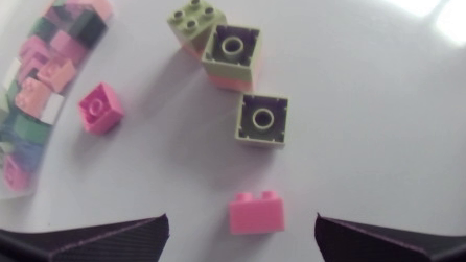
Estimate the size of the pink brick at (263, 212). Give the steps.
Actual size ~ 3.1 cm
Opposite edges: (229, 214), (283, 211)
Apparent size = sqrt((283 - 229)**2 + (214 - 211)**2) = 54 px
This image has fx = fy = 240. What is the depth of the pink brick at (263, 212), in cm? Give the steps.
Depth = focal length * actual size / apparent size = 240 * 3.1 / 54 = 13.8 cm
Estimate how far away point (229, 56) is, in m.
0.136
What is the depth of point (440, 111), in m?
0.154
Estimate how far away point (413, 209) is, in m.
0.149
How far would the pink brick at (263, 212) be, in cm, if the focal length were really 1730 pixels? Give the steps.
Depth = focal length * actual size / apparent size = 1730 * 3.1 / 54 = 99.3 cm
